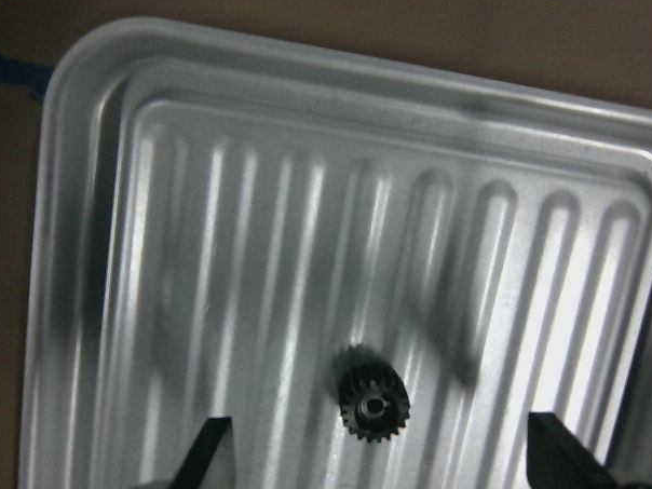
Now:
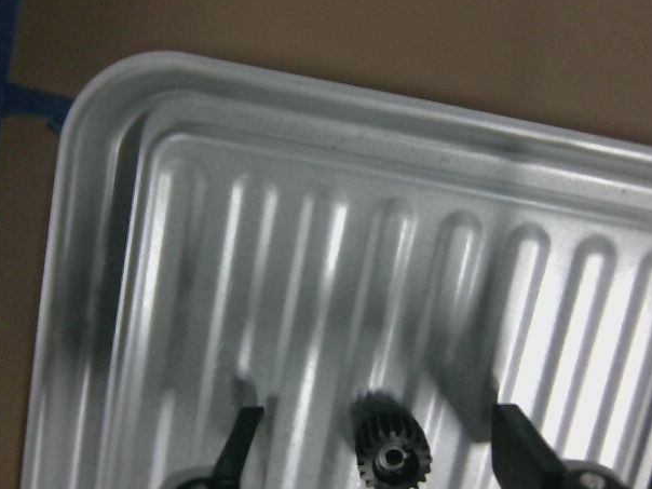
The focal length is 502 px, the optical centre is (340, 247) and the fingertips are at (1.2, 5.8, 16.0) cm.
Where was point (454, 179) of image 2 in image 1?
[426, 139]
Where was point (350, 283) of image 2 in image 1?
[329, 242]
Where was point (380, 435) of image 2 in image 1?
[361, 385]
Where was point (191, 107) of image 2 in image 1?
[170, 73]
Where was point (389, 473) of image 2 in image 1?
[370, 420]
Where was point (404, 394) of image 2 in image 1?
[383, 346]
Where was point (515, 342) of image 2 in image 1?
[487, 295]
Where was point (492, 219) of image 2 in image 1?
[462, 177]
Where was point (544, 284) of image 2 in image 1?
[513, 238]
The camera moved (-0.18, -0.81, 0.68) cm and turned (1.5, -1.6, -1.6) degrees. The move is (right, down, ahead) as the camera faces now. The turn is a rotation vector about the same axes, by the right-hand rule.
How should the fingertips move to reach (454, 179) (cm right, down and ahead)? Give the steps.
Same point in image 1: (426, 139)
Lens distortion: small
Corrected for the turn = (426, 139) rotated by (-1.5, 1.6, 1.6) degrees = (443, 155)
Shift in y = 155 - 179 = -24 px
Pixels from centre = 155 - 247 = -92 px
Depth = (focal length × move down - pixels from centre × move ahead) / shift = (502 × (-0.81) - (-92) × 0.68) / (-24) = (-406.62 - (-62.56)) / (-24) = -344.06 / (-24) = 14.3 cm
Right of the camera = (x - centre x) × depth / focal length = (454 - 340) × 14.3 / 502 = 3.2 cm
Down from the camera = (y - centre y) × depth / focal length = (179 - 247) × 14.3 / 502 = -1.9 cm
Offset = (right, down, depth) - fingertips = (3.2, -1.9, 14.3) - (1.2, 5.8, 16.0) = (2.0, -7.7, -1.7) cm
If I closed now, would that point be between the fingertips? no
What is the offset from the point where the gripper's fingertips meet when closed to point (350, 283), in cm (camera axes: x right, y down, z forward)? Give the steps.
Same point in image 1: (329, 242)
Lens distortion: small
Corrected for the turn = (329, 242) rotated by (-1.5, 1.6, 1.6) degrees = (343, 255)
Shift in y = 255 - 283 = -28 px
Pixels from centre = 255 - 247 = 8 px
Depth = (focal length × move down - pixels from centre × move ahead) / shift = (502 × (-0.81) - 8 × 0.68) / (-28) = (-406.62 - 5.44) / (-28) = -412.06 / (-28) = 14.7 cm
Right of the camera = (x - centre x) × depth / focal length = (350 - 340) × 14.7 / 502 = 0.3 cm
Down from the camera = (y - centre y) × depth / focal length = (283 - 247) × 14.7 / 502 = 1.1 cm
Offset = (right, down, depth) - fingertips = (0.3, 1.1, 14.7) - (1.2, 5.8, 16.0) = (-0.9, -4.7, -1.3) cm
If I closed now, would that point be between the fingertips? no
